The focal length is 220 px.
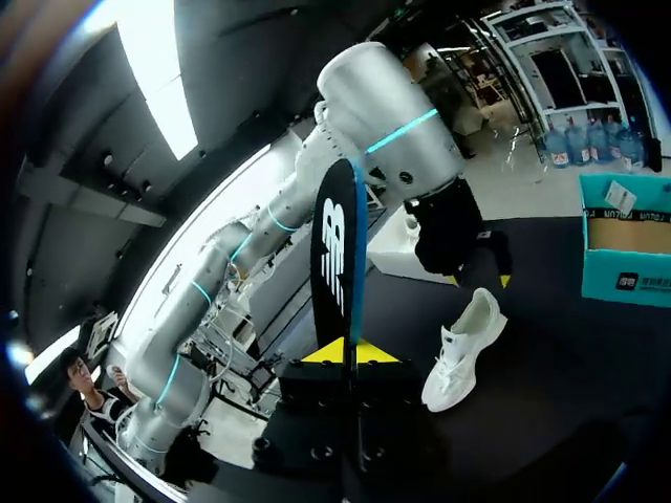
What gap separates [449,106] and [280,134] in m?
4.085

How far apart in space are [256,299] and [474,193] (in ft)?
9.178

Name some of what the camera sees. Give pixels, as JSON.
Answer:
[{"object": "insole", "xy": [338, 253]}]

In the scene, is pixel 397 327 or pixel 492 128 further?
pixel 492 128

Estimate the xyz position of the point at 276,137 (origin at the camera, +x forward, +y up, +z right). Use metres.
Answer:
(4.397, 2.814, -1.756)

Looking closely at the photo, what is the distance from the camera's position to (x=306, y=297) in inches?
52.85

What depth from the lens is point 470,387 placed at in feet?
1.195

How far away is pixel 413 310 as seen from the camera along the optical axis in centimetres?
68.0

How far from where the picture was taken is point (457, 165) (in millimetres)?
208

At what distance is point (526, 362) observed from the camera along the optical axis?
31.6cm

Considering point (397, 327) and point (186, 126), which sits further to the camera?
point (186, 126)

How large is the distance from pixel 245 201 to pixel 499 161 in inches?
188.62

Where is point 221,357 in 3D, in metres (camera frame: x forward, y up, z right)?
(1.683, -0.956, -1.238)

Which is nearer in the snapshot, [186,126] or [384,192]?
[186,126]

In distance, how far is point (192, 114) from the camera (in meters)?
2.159

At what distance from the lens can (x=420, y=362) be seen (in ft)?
1.709

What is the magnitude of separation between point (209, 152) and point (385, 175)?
16.974 feet

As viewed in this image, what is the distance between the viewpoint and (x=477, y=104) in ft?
12.730
